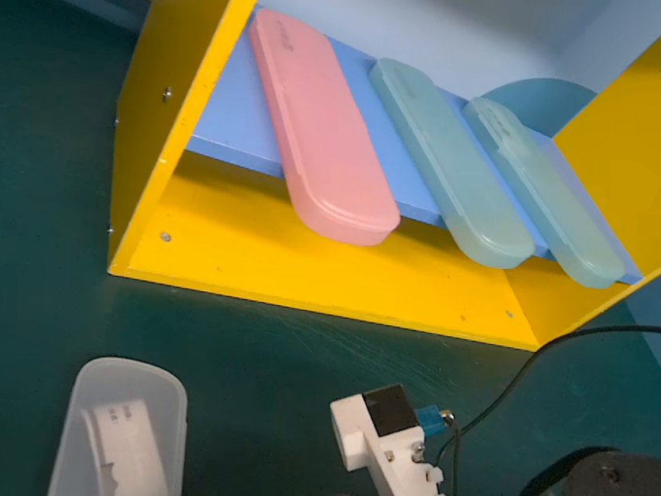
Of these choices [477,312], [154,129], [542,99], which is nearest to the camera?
[154,129]

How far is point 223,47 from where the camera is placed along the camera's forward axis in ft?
0.889

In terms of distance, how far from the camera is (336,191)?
321 mm

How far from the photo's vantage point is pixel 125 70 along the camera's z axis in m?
0.527

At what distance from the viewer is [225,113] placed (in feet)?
1.102

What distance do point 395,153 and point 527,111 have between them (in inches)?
16.60

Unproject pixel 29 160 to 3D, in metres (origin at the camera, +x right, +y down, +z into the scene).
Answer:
(-0.244, -0.065, 0.400)

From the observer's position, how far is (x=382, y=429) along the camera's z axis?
293mm

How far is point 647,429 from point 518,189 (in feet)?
1.220

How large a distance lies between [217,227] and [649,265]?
17.14 inches

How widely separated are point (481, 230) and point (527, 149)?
187 millimetres

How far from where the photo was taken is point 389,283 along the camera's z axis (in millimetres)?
552

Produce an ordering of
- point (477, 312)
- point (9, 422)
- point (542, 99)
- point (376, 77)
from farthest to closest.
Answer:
point (542, 99) → point (477, 312) → point (376, 77) → point (9, 422)

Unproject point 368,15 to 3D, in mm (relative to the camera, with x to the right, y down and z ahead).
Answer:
(42, -257, 625)

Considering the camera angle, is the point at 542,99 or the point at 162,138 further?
the point at 542,99

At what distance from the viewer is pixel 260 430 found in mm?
391

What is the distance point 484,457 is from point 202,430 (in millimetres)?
271

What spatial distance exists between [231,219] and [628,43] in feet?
1.864

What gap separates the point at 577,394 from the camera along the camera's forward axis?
0.647m

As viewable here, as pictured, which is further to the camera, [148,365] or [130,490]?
[148,365]

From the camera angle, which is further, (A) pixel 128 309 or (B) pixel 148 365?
(A) pixel 128 309

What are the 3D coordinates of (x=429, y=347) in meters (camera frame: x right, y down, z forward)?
(0.094, 0.092, 0.546)

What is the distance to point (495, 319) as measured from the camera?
2.050 feet
